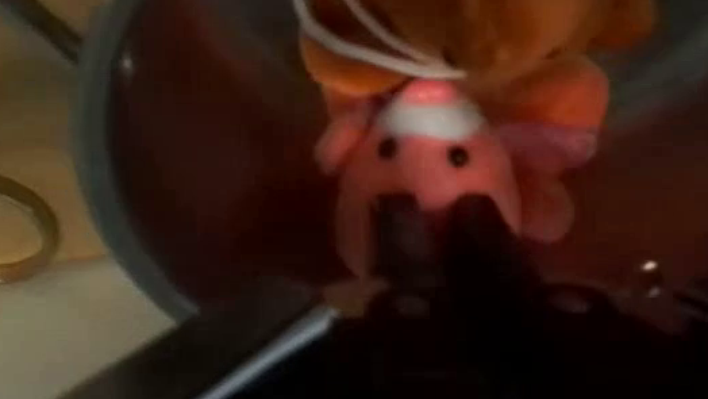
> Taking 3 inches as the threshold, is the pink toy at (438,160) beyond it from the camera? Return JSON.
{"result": true}
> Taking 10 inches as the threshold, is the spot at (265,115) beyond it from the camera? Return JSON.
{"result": false}
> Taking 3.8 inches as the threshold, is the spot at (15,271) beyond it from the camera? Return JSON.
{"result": true}
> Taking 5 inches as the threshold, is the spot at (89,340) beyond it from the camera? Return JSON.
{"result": true}
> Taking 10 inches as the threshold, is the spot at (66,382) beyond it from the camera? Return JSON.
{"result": false}
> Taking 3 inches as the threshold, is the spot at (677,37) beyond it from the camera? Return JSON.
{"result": true}
